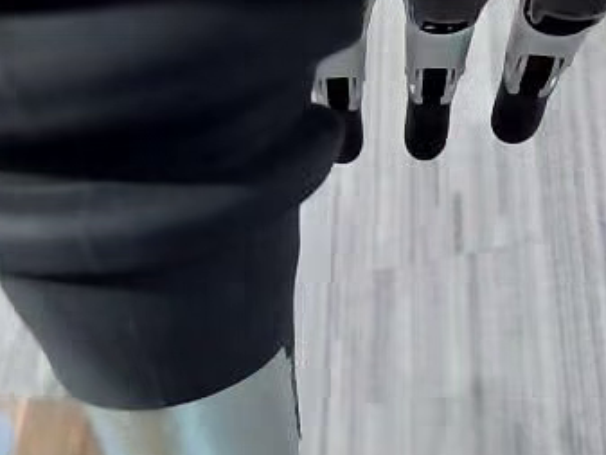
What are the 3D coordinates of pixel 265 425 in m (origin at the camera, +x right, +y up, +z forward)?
(-0.006, -0.029, 0.079)

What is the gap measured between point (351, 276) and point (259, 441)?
2.452ft

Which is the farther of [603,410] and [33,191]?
[603,410]

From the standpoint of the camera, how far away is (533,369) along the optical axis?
591mm

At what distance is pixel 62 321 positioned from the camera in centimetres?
6.3

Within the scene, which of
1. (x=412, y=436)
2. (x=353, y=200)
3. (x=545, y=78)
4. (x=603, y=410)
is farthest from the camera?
(x=353, y=200)

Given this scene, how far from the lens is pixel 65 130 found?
0.050m

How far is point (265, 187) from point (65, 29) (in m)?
0.022

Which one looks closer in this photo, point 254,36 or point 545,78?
point 254,36

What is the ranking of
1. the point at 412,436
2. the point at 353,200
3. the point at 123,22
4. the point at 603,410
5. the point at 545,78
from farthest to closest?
1. the point at 353,200
2. the point at 412,436
3. the point at 603,410
4. the point at 545,78
5. the point at 123,22

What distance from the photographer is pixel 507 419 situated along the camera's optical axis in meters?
0.587

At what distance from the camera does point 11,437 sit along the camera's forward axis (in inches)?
37.16

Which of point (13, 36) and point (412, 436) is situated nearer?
point (13, 36)

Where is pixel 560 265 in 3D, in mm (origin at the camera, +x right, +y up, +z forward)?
(303, -44, 619)

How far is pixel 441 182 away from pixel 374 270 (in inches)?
6.25

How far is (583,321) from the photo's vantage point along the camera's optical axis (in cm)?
58.0

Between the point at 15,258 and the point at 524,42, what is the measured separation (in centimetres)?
10.9

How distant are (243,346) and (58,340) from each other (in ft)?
0.070

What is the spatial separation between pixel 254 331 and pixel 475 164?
73.1 cm

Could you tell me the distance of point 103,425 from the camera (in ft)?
0.243

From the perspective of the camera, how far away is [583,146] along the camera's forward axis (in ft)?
2.174

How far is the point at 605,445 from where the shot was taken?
0.521 metres

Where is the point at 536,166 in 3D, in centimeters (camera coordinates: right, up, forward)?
(30.0, 7.9, 68.9)
